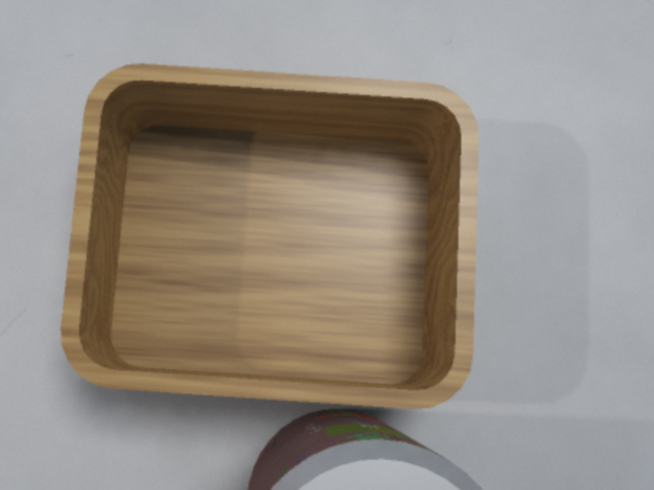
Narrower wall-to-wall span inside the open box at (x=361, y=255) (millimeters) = 93 mm
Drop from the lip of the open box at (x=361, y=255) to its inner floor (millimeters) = 55 mm
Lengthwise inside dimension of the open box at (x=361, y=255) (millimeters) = 117 mm
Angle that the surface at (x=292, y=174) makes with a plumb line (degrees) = 90°
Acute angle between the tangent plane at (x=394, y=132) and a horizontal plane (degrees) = 90°
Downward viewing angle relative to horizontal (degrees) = 82°
